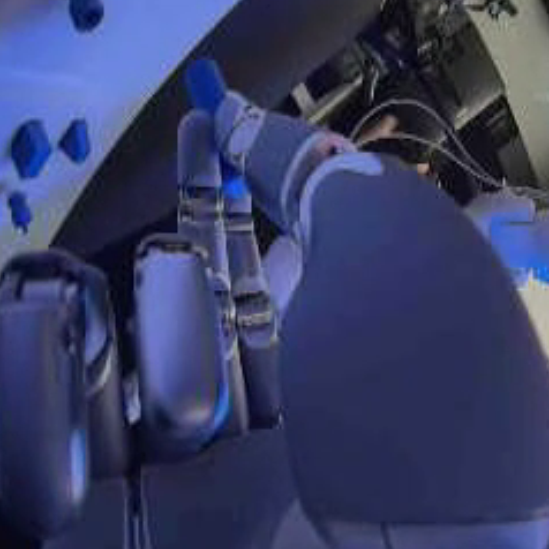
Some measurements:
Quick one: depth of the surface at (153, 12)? Approx. 14.5 cm
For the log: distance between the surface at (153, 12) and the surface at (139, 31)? Approx. 1.2 cm
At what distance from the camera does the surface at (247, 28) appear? Approx. 25.0 cm
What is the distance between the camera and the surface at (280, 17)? Approx. 27.0 cm
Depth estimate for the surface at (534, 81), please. Approx. 193.1 cm
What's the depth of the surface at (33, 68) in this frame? Approx. 11.0 cm
